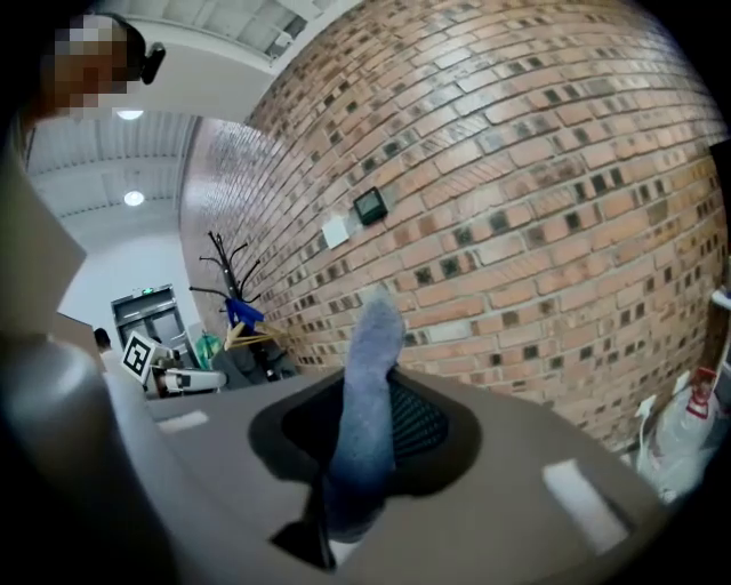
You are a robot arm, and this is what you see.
The cloth located at column 374, row 343 from the spot at pixel column 375, row 231, distance? Roughly is fine. Tell me briefly.
Answer:
I'd say 18 inches.
Determine whether the cloth located at column 374, row 343 is positioned farther from the camera than the spot at pixel column 361, row 274.
Answer:
Nope.
Please report the distance between the lens and the spot at pixel column 375, row 231. Roughly is fine. Tell me briefly.
Answer:
It's 20 inches away.
whether the spot at pixel column 360, row 158 is farther from the viewer than the spot at pixel column 270, row 359
Answer:
Nope.
How far into the scene is the spot at pixel column 342, row 238, counting from the camera? Roughly is fine. Tell me briefly.
Answer:
22 inches or so.
is the spot at pixel column 459, row 326 further away than 10 inches from cam
Answer:
Yep.
Please tell me the depth of the spot at pixel column 471, row 383 as seen from the camera. Roughly is fine. Tell me briefly.
Answer:
The camera is 18 inches from the spot at pixel column 471, row 383.
